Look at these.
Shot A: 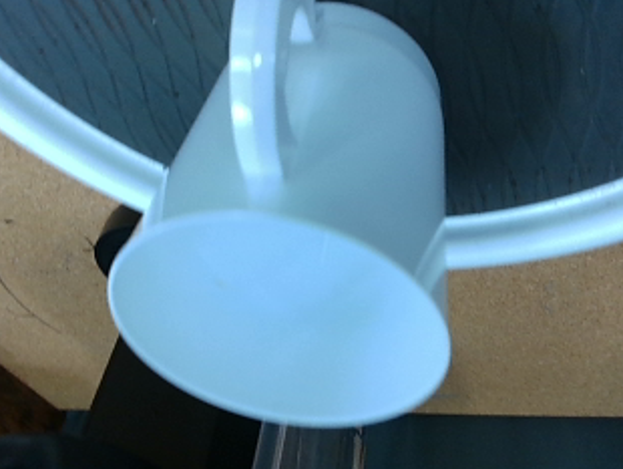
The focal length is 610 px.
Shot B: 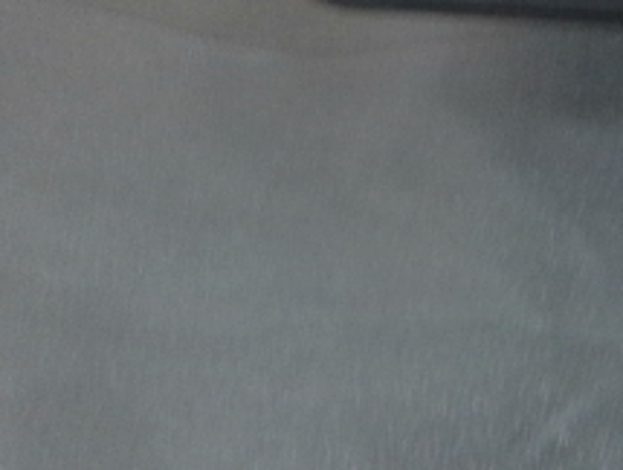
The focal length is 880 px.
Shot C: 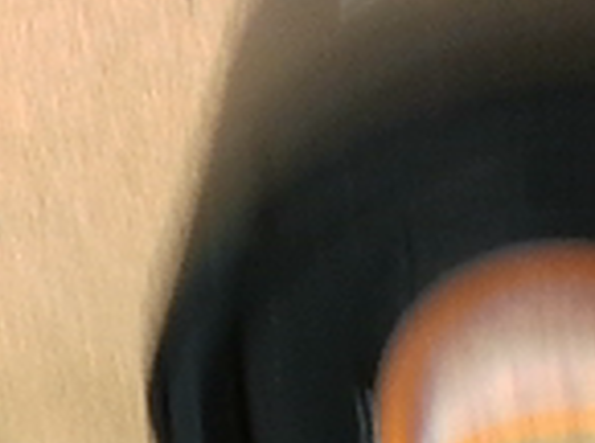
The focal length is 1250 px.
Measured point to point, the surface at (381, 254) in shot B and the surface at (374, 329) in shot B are 2.9 centimetres apart.
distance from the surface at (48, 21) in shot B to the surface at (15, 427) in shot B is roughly 19.2 centimetres
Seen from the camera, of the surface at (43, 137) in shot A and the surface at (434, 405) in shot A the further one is the surface at (434, 405) in shot A.
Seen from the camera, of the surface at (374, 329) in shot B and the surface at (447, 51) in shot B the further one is the surface at (447, 51) in shot B.
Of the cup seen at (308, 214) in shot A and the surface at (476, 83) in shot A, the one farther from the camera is the surface at (476, 83) in shot A.
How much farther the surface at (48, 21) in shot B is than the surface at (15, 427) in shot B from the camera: 12.5 centimetres.
